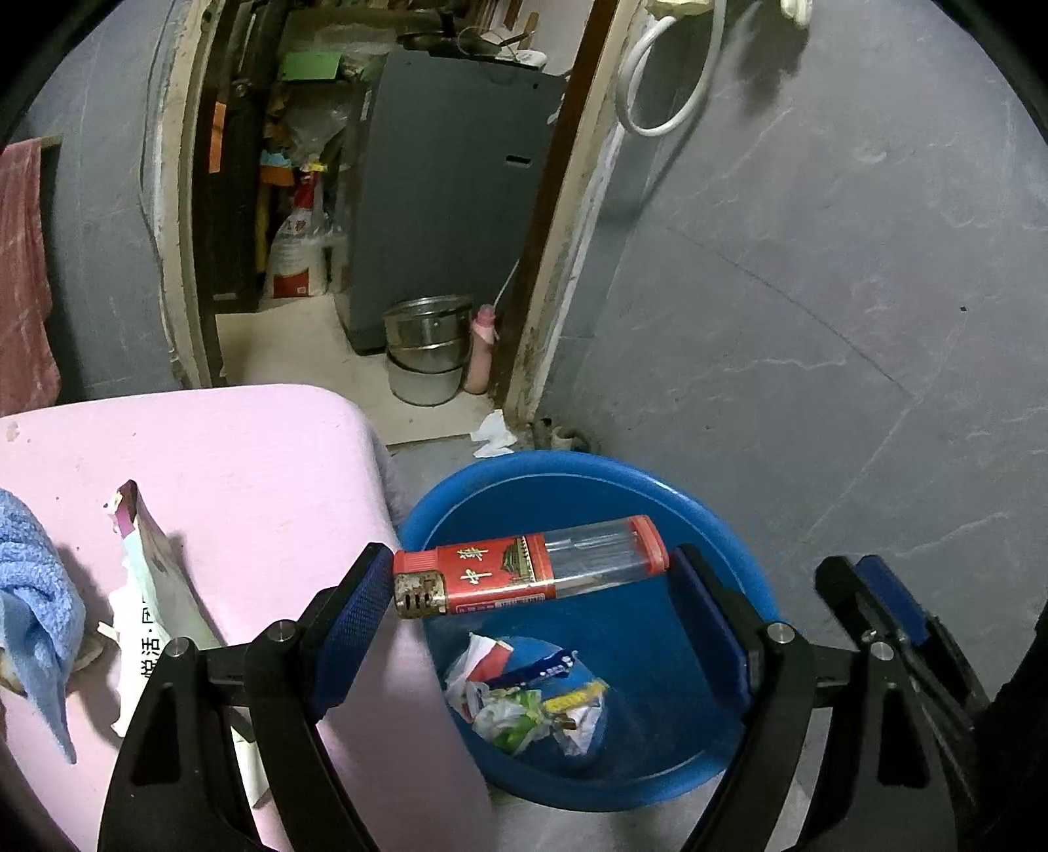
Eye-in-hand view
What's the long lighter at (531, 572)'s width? 2.0cm
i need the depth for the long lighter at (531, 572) 11.1cm
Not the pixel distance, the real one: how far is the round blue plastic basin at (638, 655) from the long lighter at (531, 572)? 33.7cm
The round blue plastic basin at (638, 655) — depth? 36.6cm
